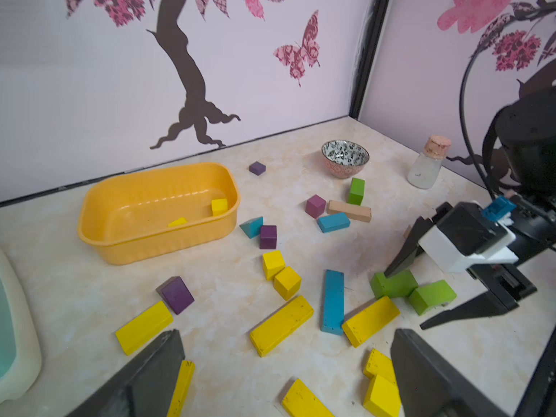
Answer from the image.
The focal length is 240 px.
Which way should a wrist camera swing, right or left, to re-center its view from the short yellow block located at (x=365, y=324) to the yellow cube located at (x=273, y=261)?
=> left
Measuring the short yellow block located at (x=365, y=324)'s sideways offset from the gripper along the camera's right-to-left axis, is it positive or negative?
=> negative
